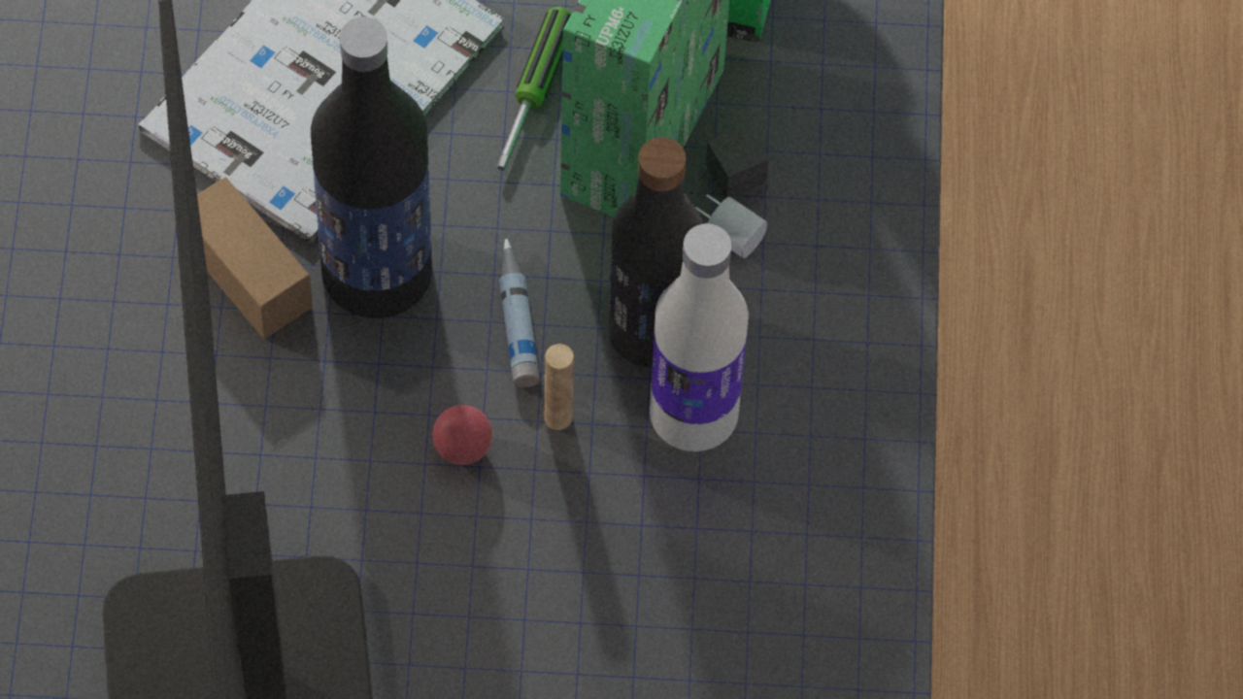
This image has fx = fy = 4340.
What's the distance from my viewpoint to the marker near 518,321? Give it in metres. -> 2.94
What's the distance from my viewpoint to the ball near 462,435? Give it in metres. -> 2.87
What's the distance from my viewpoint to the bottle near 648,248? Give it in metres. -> 2.81
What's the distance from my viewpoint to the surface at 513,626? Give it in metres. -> 2.85
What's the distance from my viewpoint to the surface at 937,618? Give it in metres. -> 3.66
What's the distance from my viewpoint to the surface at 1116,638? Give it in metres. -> 3.65
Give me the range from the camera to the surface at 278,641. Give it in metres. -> 2.64
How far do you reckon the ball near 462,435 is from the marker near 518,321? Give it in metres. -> 0.10
